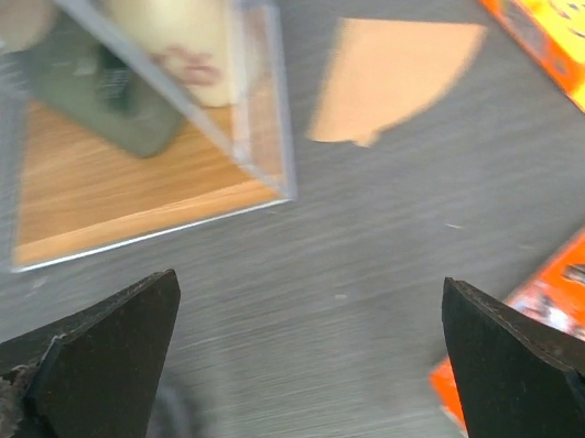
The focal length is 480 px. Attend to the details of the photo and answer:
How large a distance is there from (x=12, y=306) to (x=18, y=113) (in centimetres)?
22.3

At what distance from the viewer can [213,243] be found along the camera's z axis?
40.5 centimetres

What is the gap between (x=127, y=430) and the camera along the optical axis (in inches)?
4.51

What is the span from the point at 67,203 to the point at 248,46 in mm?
235

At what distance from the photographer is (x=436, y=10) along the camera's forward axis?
1.258 feet

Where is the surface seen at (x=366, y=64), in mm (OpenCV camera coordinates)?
(61, -127, 393)

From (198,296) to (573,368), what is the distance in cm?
34.5

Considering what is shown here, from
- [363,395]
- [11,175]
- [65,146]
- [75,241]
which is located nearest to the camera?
[363,395]

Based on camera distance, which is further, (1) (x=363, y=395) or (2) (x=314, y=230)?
(2) (x=314, y=230)

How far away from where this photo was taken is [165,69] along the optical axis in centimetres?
36.8

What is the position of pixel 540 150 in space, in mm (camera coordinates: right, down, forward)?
(172, -48, 321)

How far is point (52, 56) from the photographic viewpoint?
32.6 cm

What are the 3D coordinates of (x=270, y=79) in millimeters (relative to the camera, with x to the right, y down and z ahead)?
(-18, -120, 417)

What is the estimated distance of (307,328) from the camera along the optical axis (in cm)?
35.1

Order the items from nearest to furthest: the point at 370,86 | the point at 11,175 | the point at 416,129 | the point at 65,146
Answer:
the point at 416,129 < the point at 370,86 < the point at 65,146 < the point at 11,175

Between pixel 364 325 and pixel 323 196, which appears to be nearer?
pixel 364 325

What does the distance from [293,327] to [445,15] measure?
0.898 feet

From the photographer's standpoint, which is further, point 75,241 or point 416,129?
point 75,241

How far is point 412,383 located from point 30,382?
0.28m

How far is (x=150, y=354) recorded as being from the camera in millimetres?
130

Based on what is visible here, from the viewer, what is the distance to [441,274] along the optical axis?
1.063 feet

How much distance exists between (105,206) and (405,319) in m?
0.29

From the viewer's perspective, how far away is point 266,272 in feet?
1.24
